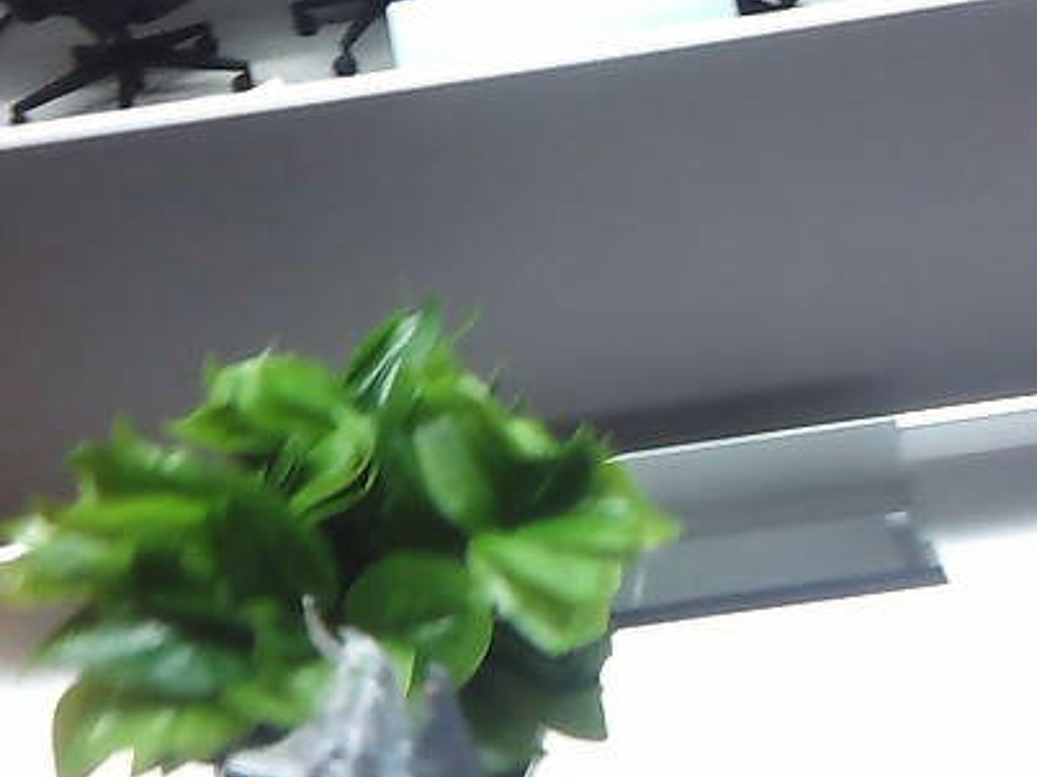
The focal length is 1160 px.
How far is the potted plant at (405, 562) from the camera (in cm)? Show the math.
Actual size ≈ 21.5 cm
Endpoints: (59, 663), (642, 494)
Size in pixels = √((642 − 59)² + (663 − 494)²) = 607 px
Distance from the camera = focal length × actual size ÷ size in pixels = 1160 × 21.5 ÷ 607 = 41.1 cm
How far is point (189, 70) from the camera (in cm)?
340.1
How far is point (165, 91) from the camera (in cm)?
339.0
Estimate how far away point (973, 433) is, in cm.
84.8
